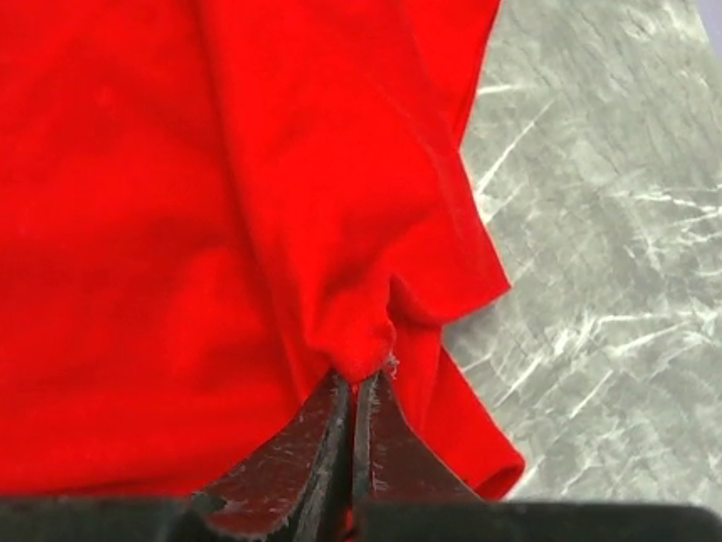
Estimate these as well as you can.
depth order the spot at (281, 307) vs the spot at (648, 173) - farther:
the spot at (648, 173)
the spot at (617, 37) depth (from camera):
26.7 centimetres
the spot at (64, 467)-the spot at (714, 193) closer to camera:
the spot at (64, 467)
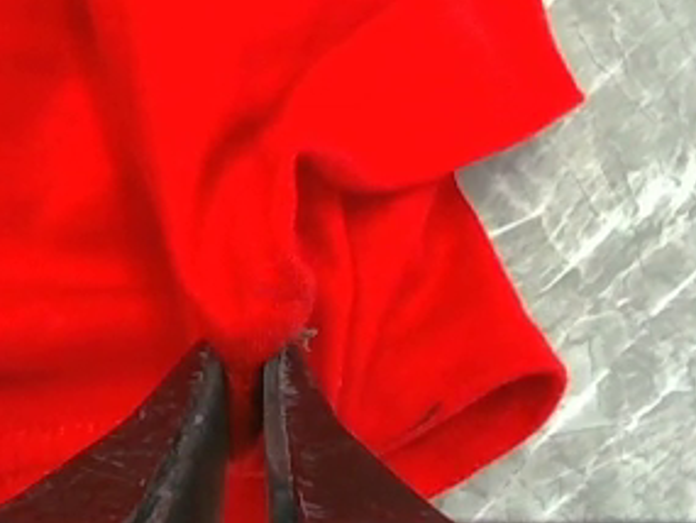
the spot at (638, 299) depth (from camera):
23.3 centimetres
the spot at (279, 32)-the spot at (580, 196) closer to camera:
the spot at (279, 32)
